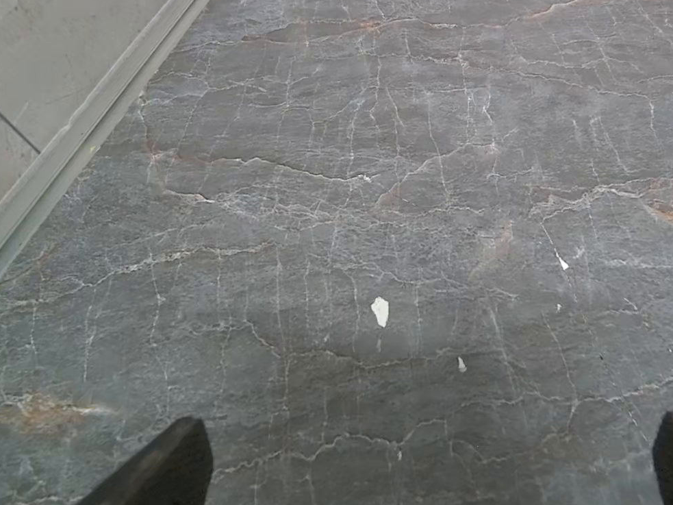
point (292,229) distance from lens (cm)	19.5
point (447,74) distance from viewpoint (cm)	21.9
distance camera to point (335,27) (cm)	25.1
distance from camera to point (177,353) (cm)	18.0
distance point (447,74) to point (430,166) (cm)	5.7
